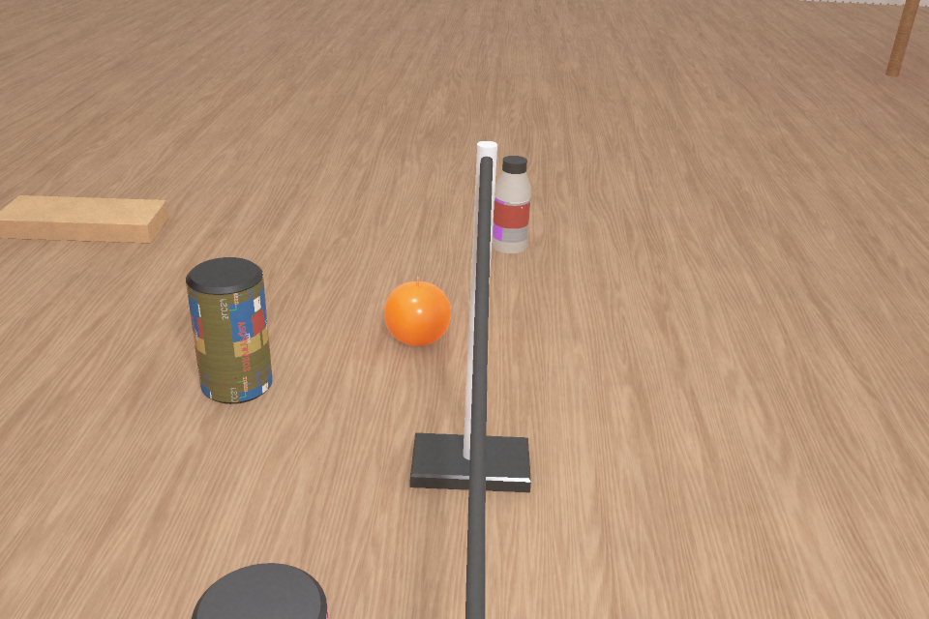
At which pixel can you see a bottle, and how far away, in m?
(511,206), 1.057 m

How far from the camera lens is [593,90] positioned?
5.788 feet

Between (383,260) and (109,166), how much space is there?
0.52m

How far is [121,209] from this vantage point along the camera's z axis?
1.10 m

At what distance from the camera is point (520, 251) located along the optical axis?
1.09 m

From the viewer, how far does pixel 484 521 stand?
424mm

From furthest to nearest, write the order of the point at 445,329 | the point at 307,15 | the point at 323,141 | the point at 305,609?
the point at 307,15 → the point at 323,141 → the point at 445,329 → the point at 305,609

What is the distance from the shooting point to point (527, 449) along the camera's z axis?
73.0 centimetres

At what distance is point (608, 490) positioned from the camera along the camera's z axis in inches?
27.93

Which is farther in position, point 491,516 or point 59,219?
point 59,219

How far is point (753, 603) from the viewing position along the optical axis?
2.009 feet

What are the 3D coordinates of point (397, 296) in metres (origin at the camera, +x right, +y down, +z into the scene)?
(-0.067, -0.013, 0.865)

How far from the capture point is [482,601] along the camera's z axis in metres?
0.38

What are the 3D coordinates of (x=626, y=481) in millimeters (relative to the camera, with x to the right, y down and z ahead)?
(136, 144, 721)

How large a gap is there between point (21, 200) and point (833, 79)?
5.401 feet

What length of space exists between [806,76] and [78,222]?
1.57 meters

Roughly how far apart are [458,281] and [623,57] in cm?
121.0

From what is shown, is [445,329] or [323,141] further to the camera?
[323,141]

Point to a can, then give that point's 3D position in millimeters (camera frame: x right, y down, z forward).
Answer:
(229,329), at (-204, 17, 750)
